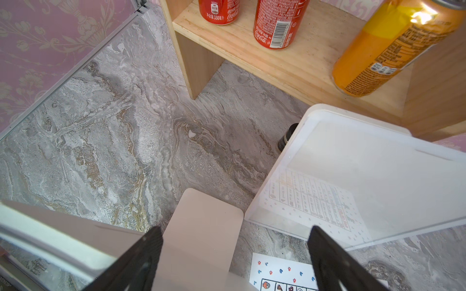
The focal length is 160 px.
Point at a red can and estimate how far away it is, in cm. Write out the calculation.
Location: (279, 14)
Endpoints: (254, 24), (299, 24)
Apparent span = 299 − 254 = 45 px
Actual span ≈ 6.1 cm
Distance = focal length × actual span / apparent span = 160 × 6.1 / 45 = 21.7 cm
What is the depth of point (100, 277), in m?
0.061
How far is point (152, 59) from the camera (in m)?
0.501
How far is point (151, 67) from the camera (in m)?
0.491
